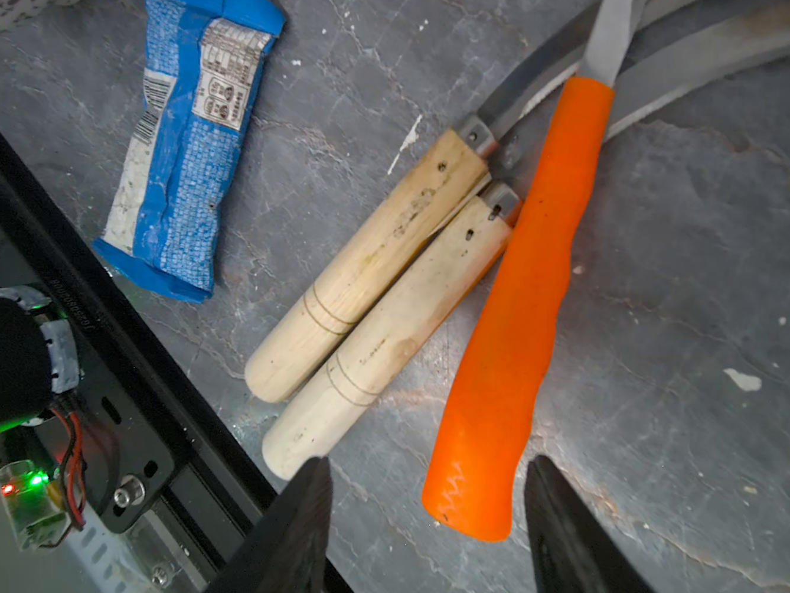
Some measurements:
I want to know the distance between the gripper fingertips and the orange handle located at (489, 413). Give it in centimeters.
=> Estimated at 3 centimeters.
